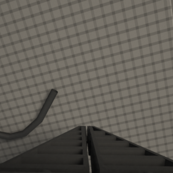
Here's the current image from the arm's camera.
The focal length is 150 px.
For this image, is the point at (59, 16) less than 10 cm away from the camera? Yes or no? No.
how far is it the point at (110, 25) to the point at (59, 16) Best guess: 4.4 cm.
Range to the point at (110, 25)? 12.7 cm, roughly.
Work out how far the point at (168, 11) is from the point at (19, 146). Around 18.7 cm, point to point.
i need the depth for the point at (51, 111) About 14.4 cm from the camera.
How much more remote from the camera is the point at (19, 146) than the point at (11, 0)? My estimate is 3.2 cm.
If you measured straight from the point at (11, 0) to the point at (92, 53) with a ruler, what would you get? Roughly 8.2 cm.
Camera-to-point at (92, 53) range? About 13.2 cm.
